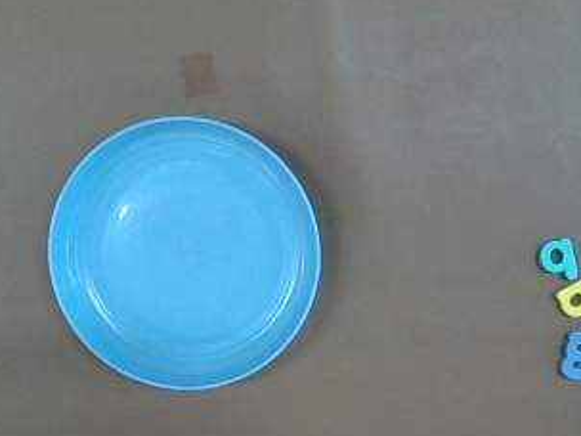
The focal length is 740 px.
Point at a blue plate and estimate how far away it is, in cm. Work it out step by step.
Position in the image: (184, 228)
Edges: (48, 253), (320, 253)
Size in the image = 320 − 48 = 272 px
Physical size ≈ 19.7 cm
Depth = focal length × physical size / size in the image = 740 × 19.7 / 272 = 53.6 cm
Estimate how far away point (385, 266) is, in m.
0.558
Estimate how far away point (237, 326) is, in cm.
56.0
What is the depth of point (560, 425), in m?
0.574
